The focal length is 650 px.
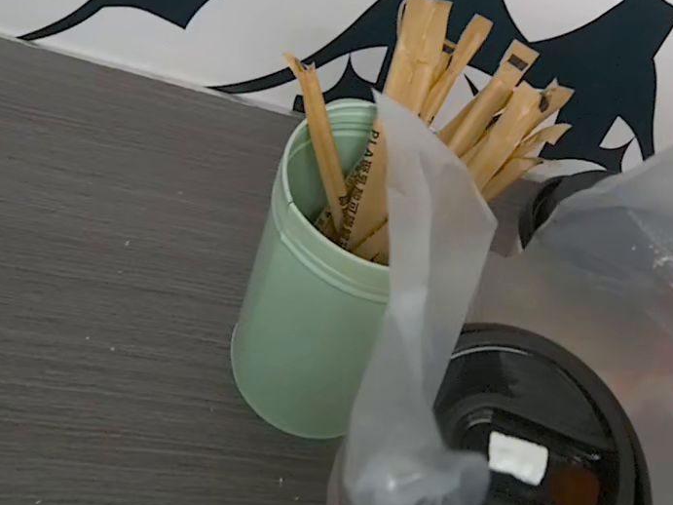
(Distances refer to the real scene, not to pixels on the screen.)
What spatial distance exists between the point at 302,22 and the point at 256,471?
0.33m

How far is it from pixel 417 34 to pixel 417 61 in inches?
0.50

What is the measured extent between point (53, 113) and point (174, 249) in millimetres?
135

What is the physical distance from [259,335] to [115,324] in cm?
10.5

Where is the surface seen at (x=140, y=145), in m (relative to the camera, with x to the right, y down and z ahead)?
(-0.138, -0.074, 0.495)

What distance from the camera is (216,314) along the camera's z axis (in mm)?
428

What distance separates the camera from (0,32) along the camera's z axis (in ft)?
1.80

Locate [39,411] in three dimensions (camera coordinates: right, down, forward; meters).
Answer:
(-0.149, 0.076, 0.366)

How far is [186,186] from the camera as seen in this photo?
484 millimetres

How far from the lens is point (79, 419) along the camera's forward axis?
0.37 metres

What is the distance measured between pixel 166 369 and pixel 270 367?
0.250 feet

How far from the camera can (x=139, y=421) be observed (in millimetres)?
375

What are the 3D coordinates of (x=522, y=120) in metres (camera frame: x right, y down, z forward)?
(0.084, -0.055, 0.280)

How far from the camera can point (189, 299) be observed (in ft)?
1.41

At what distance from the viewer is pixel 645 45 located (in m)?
0.54

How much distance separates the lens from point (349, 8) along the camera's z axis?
20.54 inches

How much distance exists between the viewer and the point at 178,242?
45.3 centimetres
